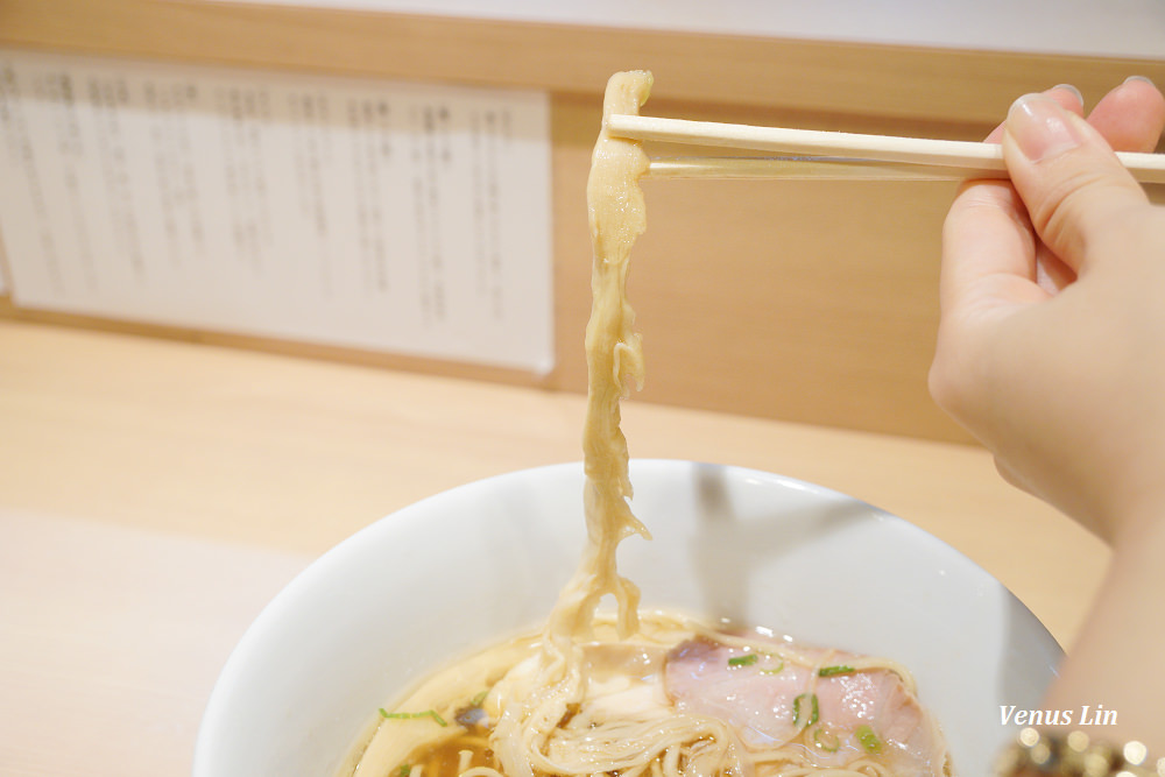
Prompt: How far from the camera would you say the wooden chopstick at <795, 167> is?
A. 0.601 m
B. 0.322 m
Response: B.

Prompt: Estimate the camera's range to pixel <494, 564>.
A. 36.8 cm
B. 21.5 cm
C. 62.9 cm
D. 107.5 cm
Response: A.

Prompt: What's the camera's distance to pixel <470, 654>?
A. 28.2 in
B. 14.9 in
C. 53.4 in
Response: B.

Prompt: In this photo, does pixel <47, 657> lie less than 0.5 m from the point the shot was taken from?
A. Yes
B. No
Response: A.

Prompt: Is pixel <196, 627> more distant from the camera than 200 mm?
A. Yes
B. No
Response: A.

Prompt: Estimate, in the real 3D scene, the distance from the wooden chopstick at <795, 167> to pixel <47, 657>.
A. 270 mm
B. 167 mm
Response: A.

